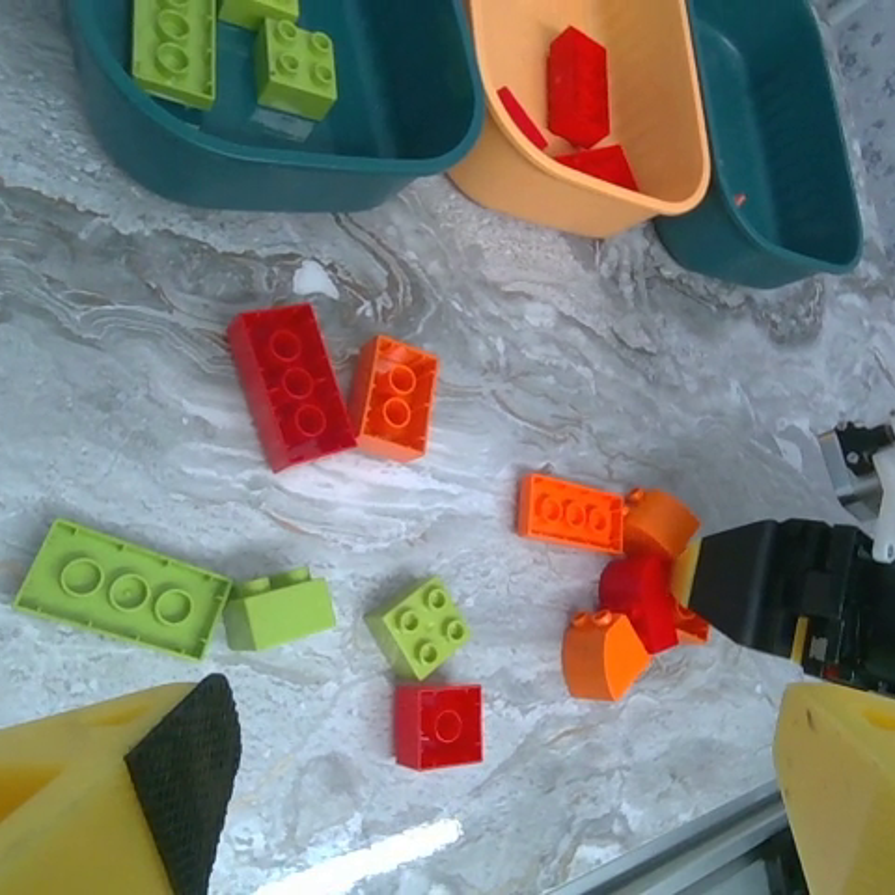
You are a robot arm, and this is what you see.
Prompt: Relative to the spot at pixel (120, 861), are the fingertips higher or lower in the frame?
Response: Higher

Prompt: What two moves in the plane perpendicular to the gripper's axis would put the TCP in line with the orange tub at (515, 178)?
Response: Right by 0.8 centimetres, then up by 3.7 centimetres

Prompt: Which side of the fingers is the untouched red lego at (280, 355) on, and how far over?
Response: Left by 9.0 centimetres

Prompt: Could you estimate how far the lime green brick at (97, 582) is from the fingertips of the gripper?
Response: 21.0 centimetres

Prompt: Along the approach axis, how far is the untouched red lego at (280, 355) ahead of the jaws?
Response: 21.7 centimetres

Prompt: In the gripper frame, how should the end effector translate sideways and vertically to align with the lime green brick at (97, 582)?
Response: Left by 13.9 centimetres, then down by 7.9 centimetres

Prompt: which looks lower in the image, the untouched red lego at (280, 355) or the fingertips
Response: The fingertips

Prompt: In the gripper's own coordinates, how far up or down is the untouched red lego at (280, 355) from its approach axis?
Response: Down by 2.3 centimetres

